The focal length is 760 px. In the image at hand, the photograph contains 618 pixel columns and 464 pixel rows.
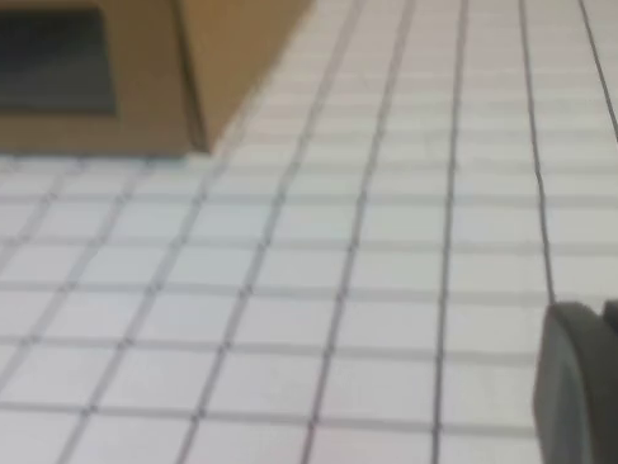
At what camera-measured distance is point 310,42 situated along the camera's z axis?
2.083 feet

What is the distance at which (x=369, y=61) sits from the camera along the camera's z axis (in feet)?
1.933

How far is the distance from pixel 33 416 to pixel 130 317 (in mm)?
65

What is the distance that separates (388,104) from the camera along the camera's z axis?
52.7 cm

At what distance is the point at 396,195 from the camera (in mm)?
432

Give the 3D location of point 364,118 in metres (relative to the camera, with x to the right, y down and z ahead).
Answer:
(0.038, -0.077, 0.513)

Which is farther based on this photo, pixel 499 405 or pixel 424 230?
pixel 424 230

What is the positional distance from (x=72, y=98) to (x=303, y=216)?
0.177 m

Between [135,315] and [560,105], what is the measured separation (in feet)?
0.987

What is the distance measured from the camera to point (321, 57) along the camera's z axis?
60.5 cm

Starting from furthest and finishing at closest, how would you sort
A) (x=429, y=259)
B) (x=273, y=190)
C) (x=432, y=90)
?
(x=432, y=90), (x=273, y=190), (x=429, y=259)

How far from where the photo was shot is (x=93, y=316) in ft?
1.235

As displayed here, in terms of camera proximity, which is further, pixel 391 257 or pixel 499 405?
pixel 391 257

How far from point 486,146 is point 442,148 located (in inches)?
1.04

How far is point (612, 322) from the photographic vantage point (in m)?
0.105

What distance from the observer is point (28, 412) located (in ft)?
1.082

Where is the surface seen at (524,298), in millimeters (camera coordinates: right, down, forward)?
(98, 30, 350)

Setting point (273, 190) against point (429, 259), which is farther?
point (273, 190)

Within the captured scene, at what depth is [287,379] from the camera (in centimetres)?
32.6

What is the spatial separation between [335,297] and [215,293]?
60 mm

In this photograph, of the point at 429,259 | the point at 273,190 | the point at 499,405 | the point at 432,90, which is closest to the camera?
the point at 499,405

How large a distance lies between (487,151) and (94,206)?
0.238 metres

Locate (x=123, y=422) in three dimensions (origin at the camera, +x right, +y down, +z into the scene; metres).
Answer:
(-0.076, 0.078, 0.318)
